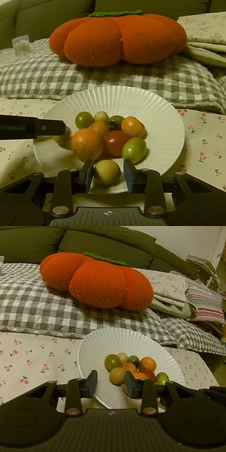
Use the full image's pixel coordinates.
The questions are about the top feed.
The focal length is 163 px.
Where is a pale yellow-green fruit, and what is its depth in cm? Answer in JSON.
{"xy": [106, 172], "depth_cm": 13.1}
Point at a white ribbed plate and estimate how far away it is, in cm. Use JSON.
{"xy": [163, 112], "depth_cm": 24.3}
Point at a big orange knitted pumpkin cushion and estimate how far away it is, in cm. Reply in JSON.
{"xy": [117, 38], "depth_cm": 28.2}
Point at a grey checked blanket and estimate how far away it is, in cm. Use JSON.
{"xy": [43, 78], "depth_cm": 36.2}
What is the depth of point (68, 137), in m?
0.242
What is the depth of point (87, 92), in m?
0.301
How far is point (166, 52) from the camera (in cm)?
29.3
